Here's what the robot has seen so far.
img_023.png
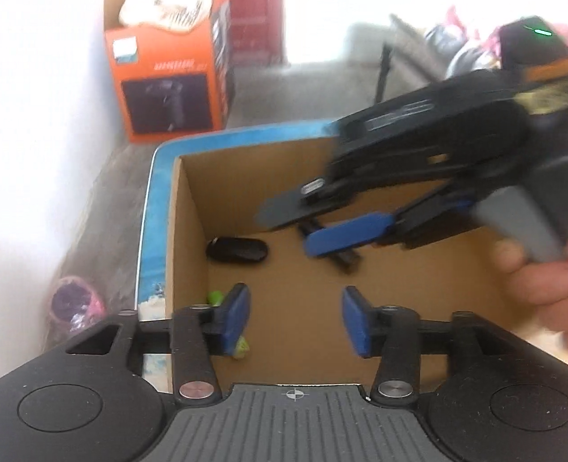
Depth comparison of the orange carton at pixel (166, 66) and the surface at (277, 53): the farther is the surface at (277, 53).
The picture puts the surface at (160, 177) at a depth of 44.0 cm.
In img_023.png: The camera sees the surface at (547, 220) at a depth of 13.6 cm.
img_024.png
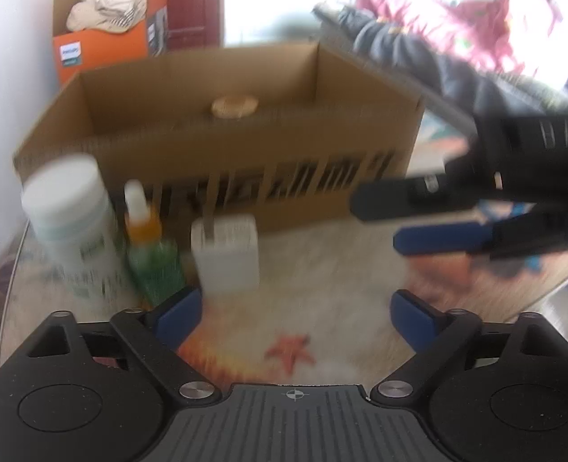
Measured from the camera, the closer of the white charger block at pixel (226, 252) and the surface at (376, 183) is the surface at (376, 183).
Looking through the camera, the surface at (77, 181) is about 15.2 cm away.
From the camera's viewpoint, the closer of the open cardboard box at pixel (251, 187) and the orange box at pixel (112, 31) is the open cardboard box.
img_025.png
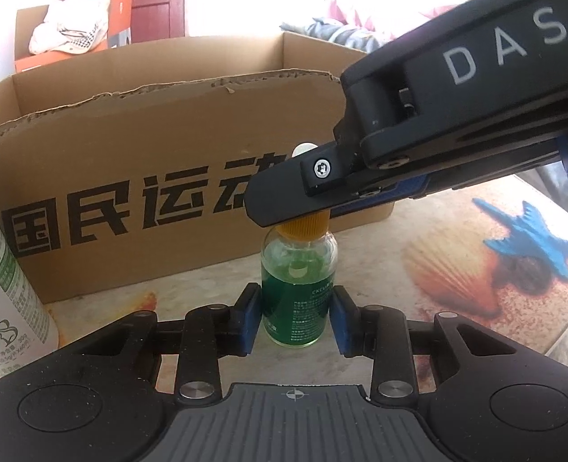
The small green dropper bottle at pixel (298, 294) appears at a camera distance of 11.9 cm.
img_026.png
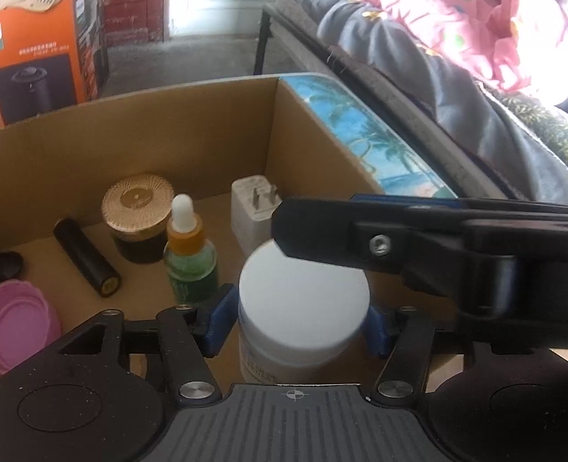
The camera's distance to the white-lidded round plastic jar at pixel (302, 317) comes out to 10.6 cm.
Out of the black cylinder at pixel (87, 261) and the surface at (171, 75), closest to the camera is the black cylinder at pixel (87, 261).
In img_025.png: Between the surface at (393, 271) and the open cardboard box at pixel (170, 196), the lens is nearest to the open cardboard box at pixel (170, 196).
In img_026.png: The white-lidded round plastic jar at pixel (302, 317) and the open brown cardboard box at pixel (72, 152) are 19.9 cm apart.
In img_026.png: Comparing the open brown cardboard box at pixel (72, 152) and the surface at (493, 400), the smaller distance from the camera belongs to the surface at (493, 400).
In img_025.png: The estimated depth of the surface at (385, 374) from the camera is 6.8 cm.
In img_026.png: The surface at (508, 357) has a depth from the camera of 6.5 cm.
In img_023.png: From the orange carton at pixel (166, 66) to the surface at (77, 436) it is 128.1 cm.
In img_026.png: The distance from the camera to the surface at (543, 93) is 49.2 cm.
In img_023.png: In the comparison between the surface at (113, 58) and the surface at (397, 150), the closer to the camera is the surface at (397, 150).
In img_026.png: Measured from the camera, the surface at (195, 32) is 163.7 cm away.
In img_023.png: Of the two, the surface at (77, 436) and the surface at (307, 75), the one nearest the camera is the surface at (77, 436).
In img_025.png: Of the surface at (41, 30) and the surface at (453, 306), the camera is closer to the surface at (453, 306).
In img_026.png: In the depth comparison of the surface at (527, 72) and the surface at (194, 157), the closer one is the surface at (194, 157).
